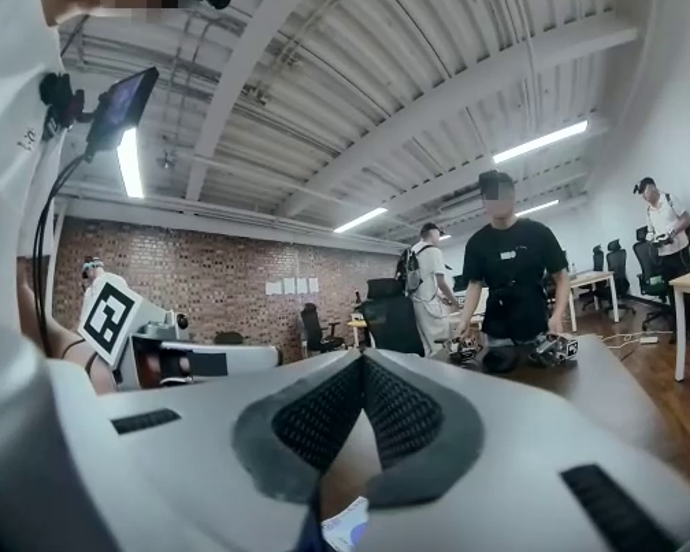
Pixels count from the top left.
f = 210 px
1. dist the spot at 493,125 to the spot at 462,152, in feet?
2.1 ft.
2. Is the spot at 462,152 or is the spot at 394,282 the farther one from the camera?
The spot at 462,152.
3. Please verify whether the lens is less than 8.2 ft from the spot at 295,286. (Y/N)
N.
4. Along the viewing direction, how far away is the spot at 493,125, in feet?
6.0 ft.
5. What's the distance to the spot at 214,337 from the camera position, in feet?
9.6 ft.
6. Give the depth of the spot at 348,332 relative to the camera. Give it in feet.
15.7 ft.
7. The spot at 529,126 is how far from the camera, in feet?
5.5 ft.
